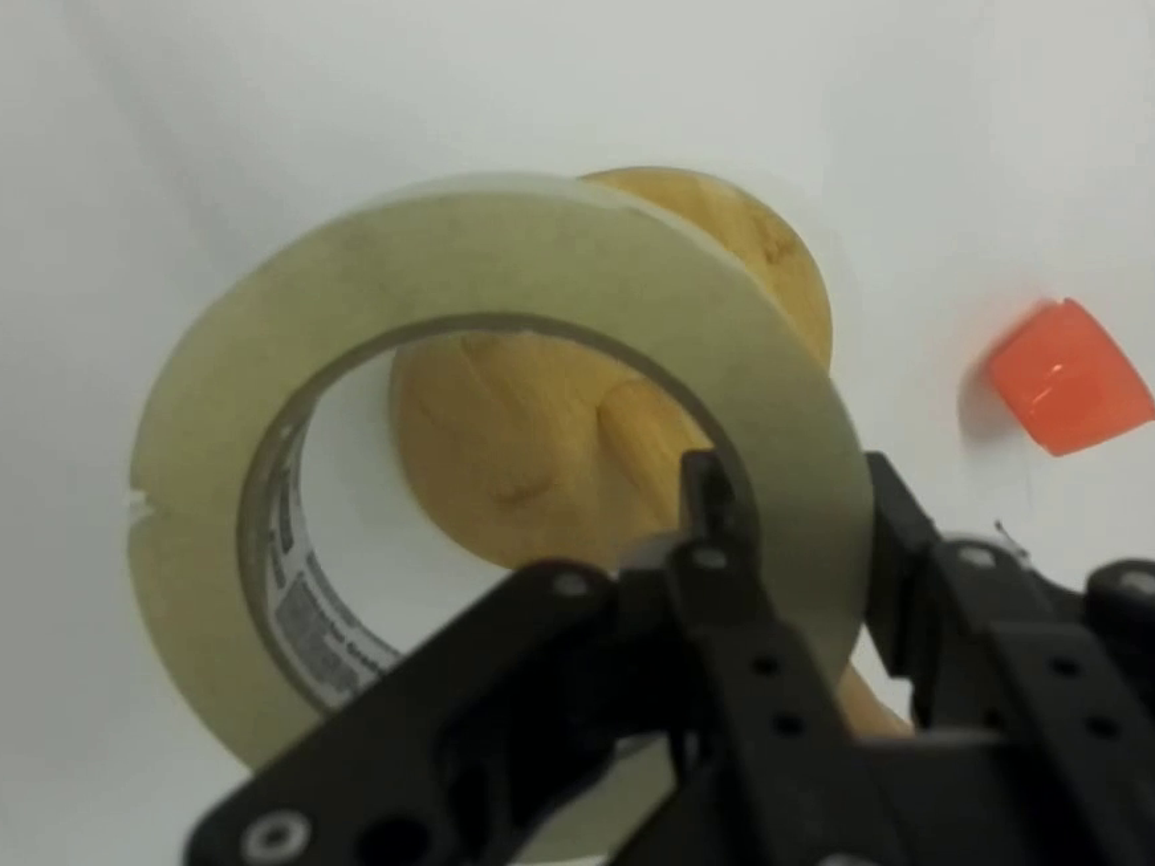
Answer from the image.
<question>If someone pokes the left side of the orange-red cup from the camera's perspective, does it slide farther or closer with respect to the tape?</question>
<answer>Farther</answer>
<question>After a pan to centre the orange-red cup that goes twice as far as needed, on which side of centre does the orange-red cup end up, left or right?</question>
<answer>Left</answer>
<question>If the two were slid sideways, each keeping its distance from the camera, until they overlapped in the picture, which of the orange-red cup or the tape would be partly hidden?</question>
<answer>The orange-red cup</answer>
